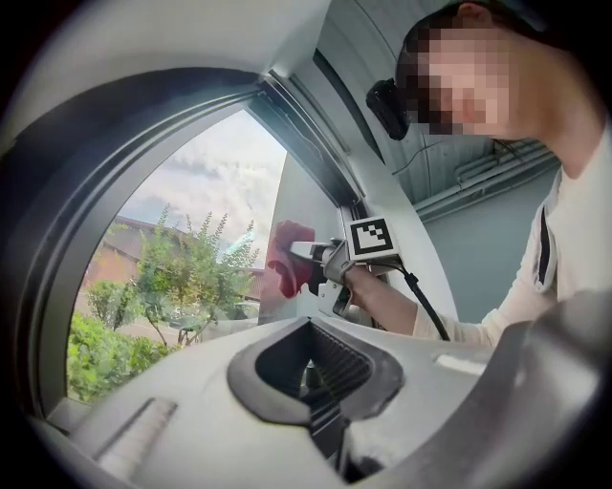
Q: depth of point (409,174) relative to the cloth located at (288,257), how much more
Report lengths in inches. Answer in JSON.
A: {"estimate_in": 51.0}
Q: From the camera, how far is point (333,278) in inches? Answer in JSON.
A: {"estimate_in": 8.3}
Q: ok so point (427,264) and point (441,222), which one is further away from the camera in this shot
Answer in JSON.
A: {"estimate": "point (441,222)"}
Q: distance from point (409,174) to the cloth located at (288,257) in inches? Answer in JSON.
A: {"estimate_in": 84.4}
